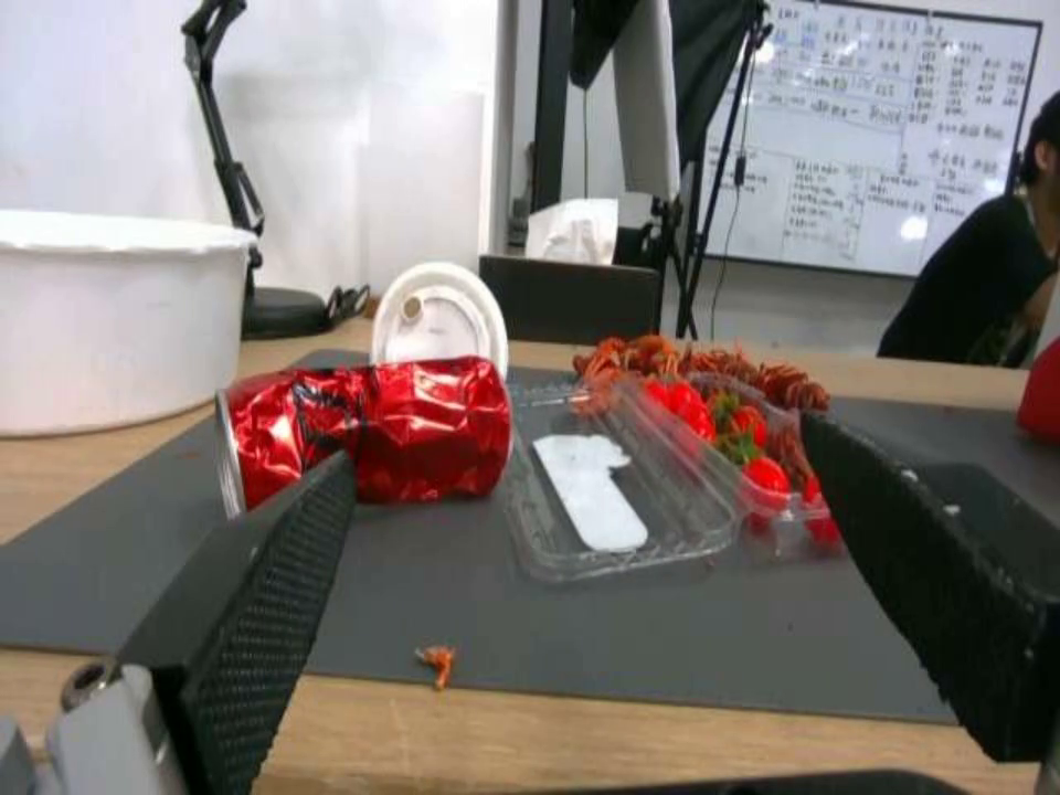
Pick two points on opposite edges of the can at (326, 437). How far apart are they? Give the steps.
Actual size ≈ 12.8 cm
Edge pixels: (219, 447), (510, 422)
Size in the image = √((510 - 219)² + (447 - 422)²) = 292 px
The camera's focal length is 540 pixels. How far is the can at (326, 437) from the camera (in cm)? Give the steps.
Distance from the camera = focal length · actual size / size in the image = 540 · 12.8 / 292 = 23.7 cm
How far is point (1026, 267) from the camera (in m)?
1.47
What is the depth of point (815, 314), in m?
2.71
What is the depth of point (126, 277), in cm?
31.3
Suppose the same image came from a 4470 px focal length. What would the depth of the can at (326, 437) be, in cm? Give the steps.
Distance from the camera = focal length · actual size / size in the image = 4470 · 12.8 / 292 = 195.9 cm
